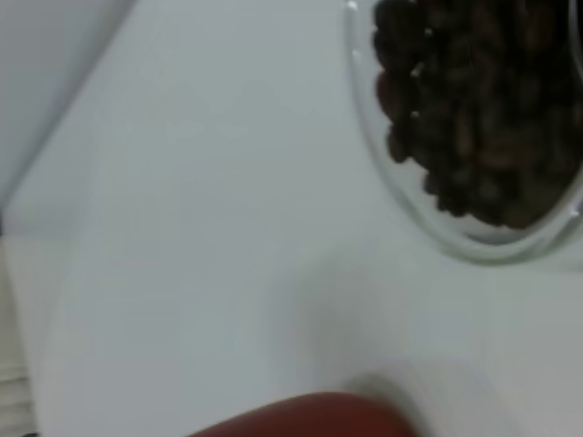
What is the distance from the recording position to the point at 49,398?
871mm

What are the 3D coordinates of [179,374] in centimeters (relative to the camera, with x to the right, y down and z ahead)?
(-6.2, 8.6, 59.8)

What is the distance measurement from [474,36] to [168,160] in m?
0.377

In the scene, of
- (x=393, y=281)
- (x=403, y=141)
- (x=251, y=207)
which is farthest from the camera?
(x=251, y=207)

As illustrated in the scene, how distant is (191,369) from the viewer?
580 millimetres

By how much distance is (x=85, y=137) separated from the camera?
69.8cm

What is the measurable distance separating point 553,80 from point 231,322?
0.348 meters

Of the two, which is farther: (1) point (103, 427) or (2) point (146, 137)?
(1) point (103, 427)

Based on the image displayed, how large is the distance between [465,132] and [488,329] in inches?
5.57

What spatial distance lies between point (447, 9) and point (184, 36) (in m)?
0.331

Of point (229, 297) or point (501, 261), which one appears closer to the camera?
point (501, 261)

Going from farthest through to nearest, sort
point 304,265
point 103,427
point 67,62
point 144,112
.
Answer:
1. point 103,427
2. point 67,62
3. point 144,112
4. point 304,265

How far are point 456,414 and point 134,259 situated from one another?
319 mm

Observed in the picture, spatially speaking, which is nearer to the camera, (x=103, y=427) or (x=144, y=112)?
(x=144, y=112)

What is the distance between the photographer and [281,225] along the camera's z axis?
0.461 meters

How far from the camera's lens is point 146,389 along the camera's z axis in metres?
0.653

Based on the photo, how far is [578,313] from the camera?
30.4 cm

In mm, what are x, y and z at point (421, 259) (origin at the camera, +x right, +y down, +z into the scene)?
(44, 14, 369)

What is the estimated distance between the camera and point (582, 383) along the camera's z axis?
1.008 feet

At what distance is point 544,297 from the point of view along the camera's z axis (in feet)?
1.036

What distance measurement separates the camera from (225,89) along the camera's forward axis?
0.495 m

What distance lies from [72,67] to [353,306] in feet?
1.086

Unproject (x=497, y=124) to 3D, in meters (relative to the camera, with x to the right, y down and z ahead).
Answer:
(0.038, -0.017, 0.205)
